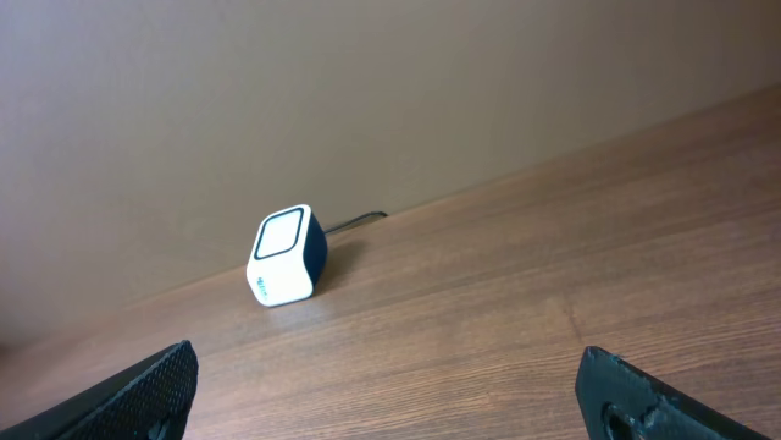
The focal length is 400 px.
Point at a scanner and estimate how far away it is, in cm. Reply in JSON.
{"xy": [287, 256], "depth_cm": 51.0}
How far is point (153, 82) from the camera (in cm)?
57.2
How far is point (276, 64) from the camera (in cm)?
54.9
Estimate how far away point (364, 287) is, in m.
0.489
